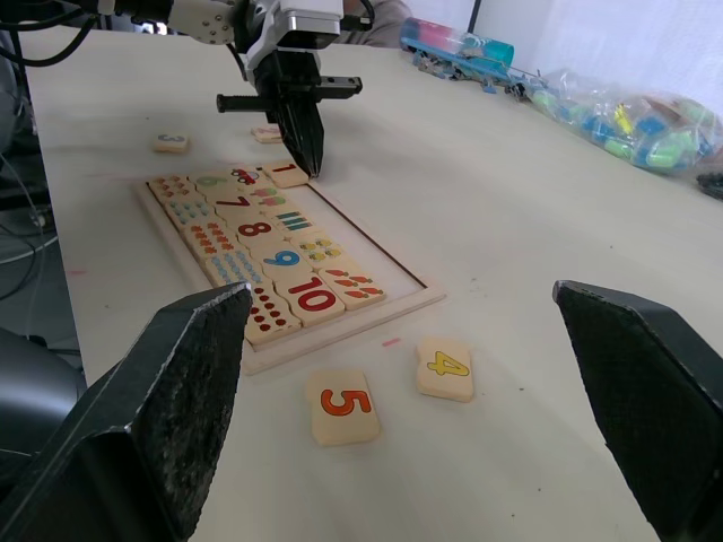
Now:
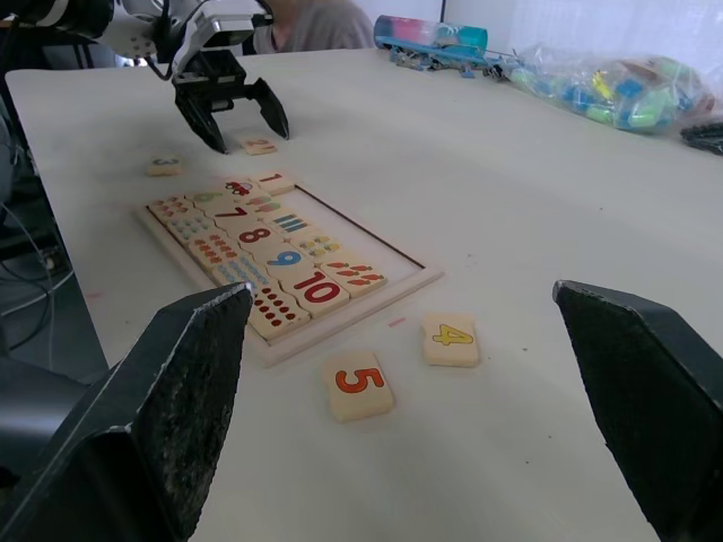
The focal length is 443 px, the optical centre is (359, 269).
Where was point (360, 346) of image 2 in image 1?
[351, 363]
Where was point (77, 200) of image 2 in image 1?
[74, 167]
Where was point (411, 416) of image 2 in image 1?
[396, 448]
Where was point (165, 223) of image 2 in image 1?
[163, 203]
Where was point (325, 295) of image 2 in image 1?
[320, 303]
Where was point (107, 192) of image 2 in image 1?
[107, 162]
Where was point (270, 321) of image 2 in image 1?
[259, 324]
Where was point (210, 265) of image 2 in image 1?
[204, 255]
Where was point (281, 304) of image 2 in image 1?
[273, 307]
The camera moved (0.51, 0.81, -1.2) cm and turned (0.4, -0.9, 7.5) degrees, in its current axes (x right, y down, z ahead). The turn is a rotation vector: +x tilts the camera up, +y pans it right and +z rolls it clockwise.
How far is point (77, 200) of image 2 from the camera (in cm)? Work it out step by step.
In image 1: (74, 167)
Lens distortion: small
With the camera's turn undone = (74, 167) rotated by (-0.4, 0.9, -7.5) degrees = (74, 208)
Shift in y = 208 - 200 = 8 px, too small to triangulate
Estimated depth: about 34.5 cm
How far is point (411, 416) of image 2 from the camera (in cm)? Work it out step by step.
In image 1: (396, 448)
Lens distortion: small
With the camera's turn undone = (396, 448) rotated by (-0.4, 0.9, -7.5) degrees = (426, 445)
Shift in y = 445 - 416 = 29 px
Pixels from centre = 445 - 269 = 176 px
Depth = (focal length * move down - pixels from centre * move ahead) / shift = (443 * 0.81 - 176 * (-1.2)) / 29 = (358.83 - (-211.2)) / 29 = 570.03 / 29 = 19.7 cm
